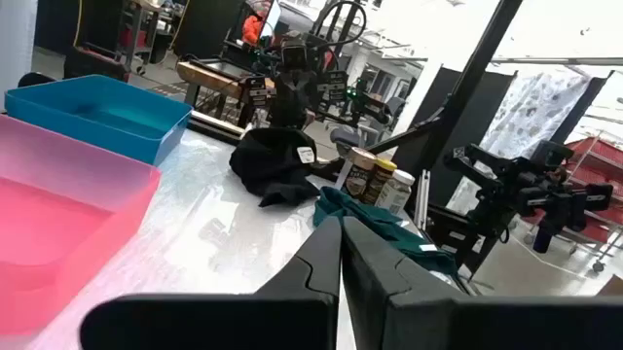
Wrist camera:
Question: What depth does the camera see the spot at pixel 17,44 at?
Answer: roughly 1.8 m

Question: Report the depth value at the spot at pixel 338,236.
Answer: roughly 0.1 m

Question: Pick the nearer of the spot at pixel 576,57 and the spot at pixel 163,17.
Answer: the spot at pixel 576,57

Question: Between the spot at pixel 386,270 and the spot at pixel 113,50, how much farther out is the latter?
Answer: roughly 3.5 m

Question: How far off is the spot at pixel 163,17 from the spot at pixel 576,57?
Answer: roughly 4.9 m

